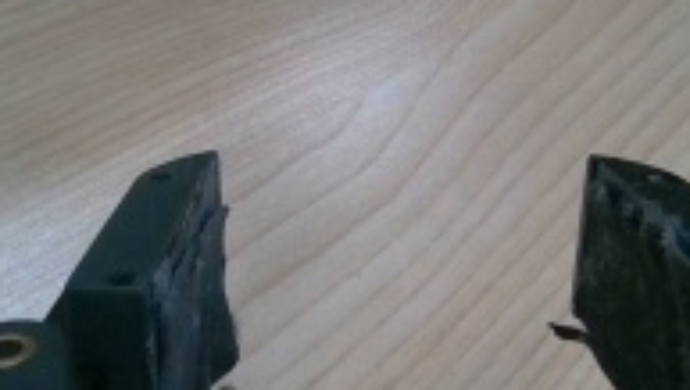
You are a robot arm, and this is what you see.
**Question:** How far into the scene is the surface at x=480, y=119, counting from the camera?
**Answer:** I'd say 191 mm.

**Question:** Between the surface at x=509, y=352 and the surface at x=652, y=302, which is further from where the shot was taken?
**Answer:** The surface at x=509, y=352 is further.

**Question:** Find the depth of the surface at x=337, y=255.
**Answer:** I'd say 161 mm.

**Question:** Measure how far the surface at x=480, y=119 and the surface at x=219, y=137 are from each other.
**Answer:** My estimate is 66 mm.

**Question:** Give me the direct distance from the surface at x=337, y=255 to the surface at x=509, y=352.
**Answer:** It comes to 43 mm.

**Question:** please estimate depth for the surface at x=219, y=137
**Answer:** Somewhere near 162 mm.

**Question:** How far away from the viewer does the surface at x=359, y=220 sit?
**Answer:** Roughly 166 mm from the viewpoint.

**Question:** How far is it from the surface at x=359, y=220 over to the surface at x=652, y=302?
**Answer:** 85 mm

